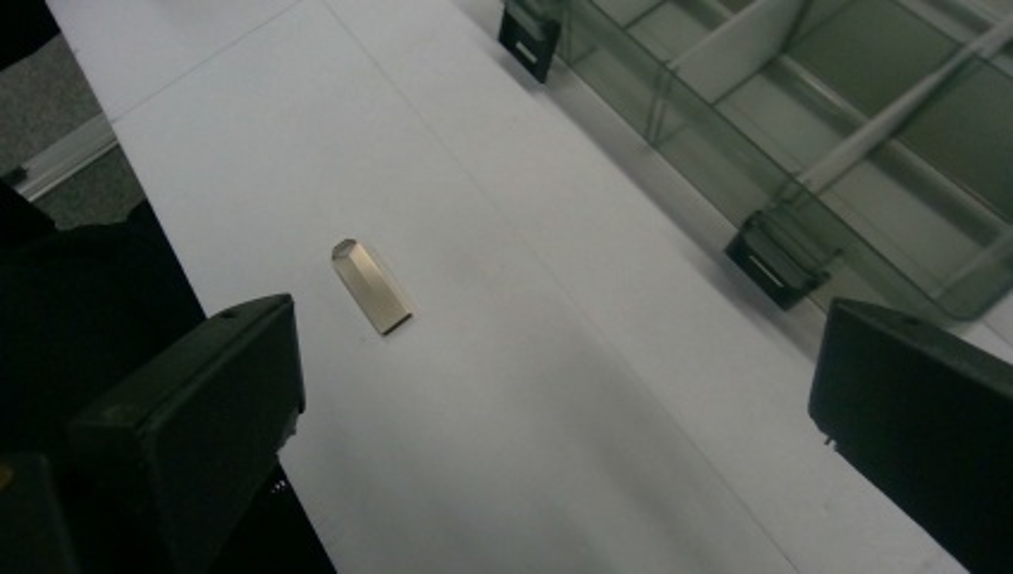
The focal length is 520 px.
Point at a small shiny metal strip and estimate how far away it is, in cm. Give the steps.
Pixel: (378, 295)
Opposite edges: (355, 295), (386, 273)
Size in pixels = sqrt((386 - 355)^2 + (295 - 273)^2) = 38 px
Real size: about 1.3 cm
Distance from the camera = focal length * real size / size in pixels = 520 * 1.3 / 38 = 17.8 cm
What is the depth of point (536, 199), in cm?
18.7
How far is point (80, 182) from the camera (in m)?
1.027
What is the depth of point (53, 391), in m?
0.201
